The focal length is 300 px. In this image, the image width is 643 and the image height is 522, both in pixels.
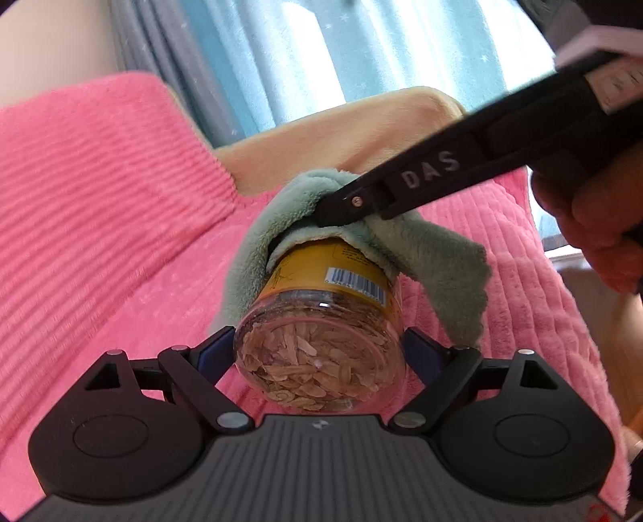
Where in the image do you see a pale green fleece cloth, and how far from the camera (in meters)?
[438,261], 0.135 meters

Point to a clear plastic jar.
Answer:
(322, 341)

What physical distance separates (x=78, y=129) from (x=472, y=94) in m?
0.854

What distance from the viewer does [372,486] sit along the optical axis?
4.3cm

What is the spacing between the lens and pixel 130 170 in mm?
443

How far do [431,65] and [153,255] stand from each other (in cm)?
74.6

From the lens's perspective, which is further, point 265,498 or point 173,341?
point 173,341

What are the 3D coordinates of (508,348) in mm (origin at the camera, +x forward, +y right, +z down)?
(152, 113, 51)

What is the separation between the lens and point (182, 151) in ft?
1.896

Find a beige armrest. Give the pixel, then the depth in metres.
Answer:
[342,133], 0.589 metres

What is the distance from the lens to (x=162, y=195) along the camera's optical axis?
50.1cm

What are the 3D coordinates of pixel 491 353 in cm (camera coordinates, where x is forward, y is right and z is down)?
(15.5, 10.2, 5.4)

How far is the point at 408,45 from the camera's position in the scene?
577mm

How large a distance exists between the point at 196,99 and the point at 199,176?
0.294m

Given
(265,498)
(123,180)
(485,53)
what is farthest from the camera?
(485,53)

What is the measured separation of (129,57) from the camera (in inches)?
24.15

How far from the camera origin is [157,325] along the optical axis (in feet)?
1.019

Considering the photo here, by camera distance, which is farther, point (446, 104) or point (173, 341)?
point (446, 104)

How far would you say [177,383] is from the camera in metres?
0.073

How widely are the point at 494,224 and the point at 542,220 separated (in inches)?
23.68
